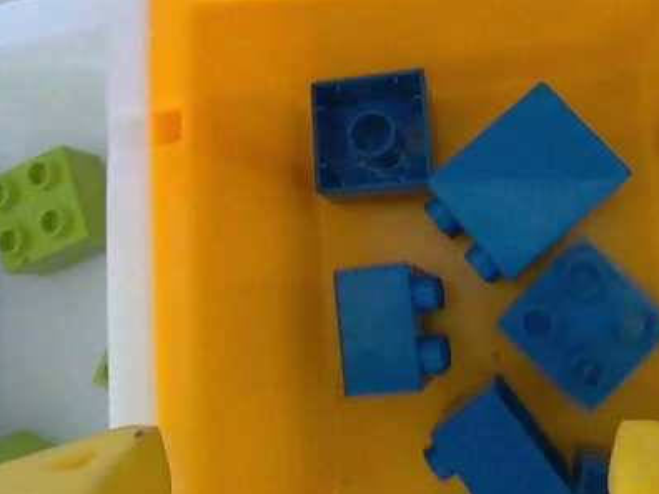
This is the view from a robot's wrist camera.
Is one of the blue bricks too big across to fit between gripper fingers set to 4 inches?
nope
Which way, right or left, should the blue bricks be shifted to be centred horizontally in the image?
left
